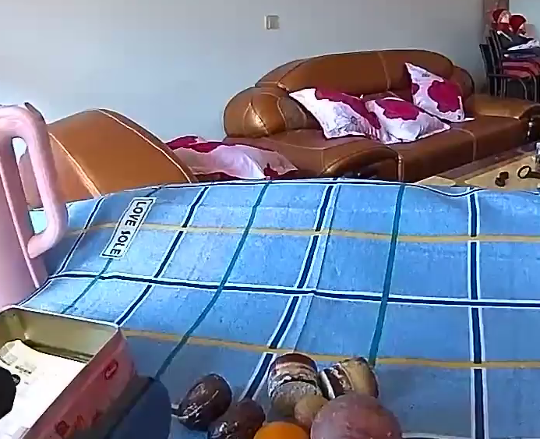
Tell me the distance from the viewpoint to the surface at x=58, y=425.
26 centimeters
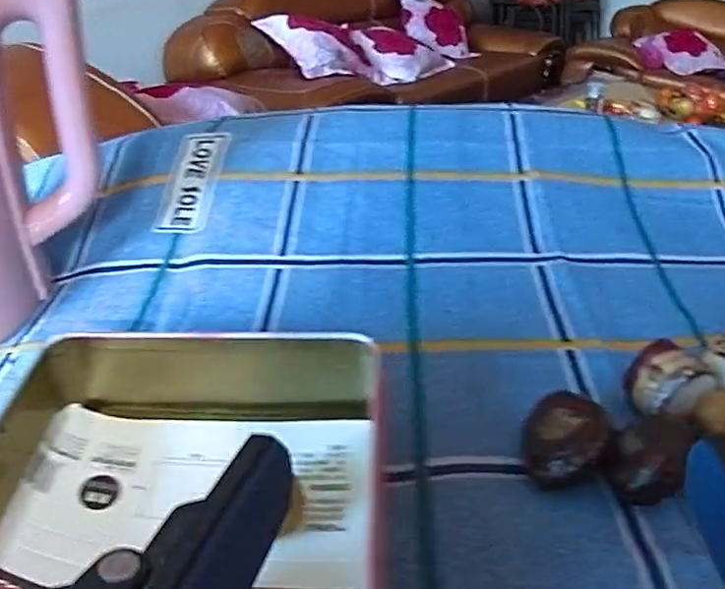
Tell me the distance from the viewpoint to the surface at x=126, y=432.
26 centimeters
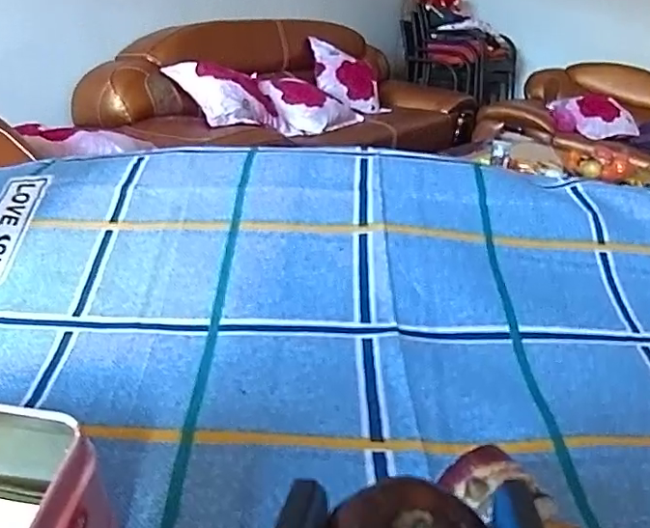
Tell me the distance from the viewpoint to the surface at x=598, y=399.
26 centimeters
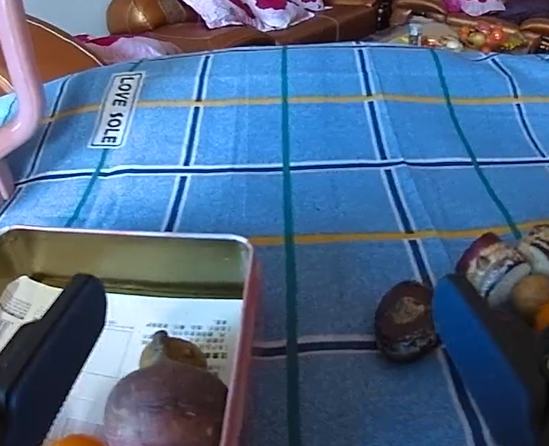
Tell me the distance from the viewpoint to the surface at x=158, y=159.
33 centimeters
